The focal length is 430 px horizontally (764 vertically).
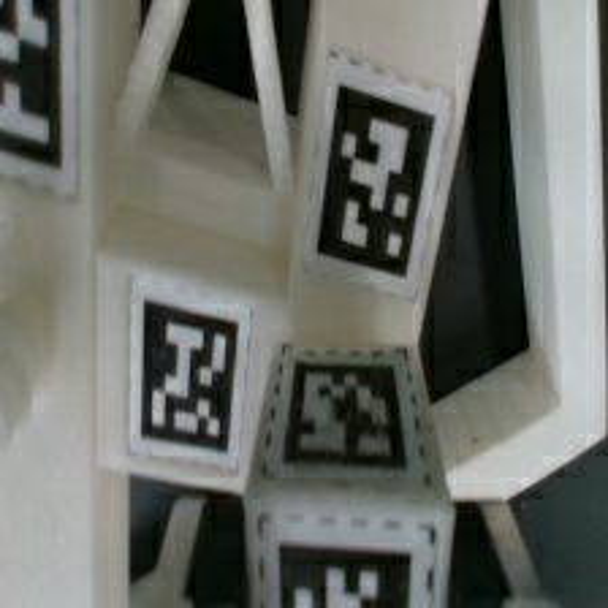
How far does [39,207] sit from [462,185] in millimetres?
161

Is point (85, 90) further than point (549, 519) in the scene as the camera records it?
No

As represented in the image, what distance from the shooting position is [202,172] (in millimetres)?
96

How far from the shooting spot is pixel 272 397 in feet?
0.247

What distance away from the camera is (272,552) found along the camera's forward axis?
0.213 ft

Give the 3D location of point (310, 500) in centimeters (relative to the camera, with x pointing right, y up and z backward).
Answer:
(0.0, -1.7, -6.3)

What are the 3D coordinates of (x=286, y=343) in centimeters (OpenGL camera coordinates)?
(-0.5, -0.6, -9.7)

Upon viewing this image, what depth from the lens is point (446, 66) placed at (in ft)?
0.277

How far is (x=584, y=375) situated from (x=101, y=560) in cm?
18.7

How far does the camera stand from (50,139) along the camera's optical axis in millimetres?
83

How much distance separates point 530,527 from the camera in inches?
9.58

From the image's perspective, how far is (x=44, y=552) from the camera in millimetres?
105

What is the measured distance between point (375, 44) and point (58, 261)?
0.227 ft

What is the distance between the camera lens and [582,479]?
0.236 metres

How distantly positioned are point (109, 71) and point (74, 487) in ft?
0.180

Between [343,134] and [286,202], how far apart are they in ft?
0.058

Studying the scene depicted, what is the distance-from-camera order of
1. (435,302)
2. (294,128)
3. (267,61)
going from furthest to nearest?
1. (435,302)
2. (294,128)
3. (267,61)

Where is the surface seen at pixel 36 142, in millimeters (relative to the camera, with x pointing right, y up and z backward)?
(-53, 17, -83)

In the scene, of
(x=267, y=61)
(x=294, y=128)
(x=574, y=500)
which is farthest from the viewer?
(x=574, y=500)

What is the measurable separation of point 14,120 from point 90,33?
18 mm

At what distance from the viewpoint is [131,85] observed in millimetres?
91

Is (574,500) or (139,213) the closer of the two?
(139,213)

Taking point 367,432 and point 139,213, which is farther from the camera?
point 139,213
